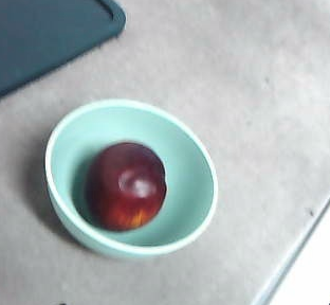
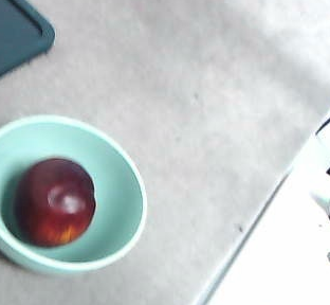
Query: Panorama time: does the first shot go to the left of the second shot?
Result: yes
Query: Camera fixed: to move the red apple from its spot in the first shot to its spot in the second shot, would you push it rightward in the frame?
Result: no
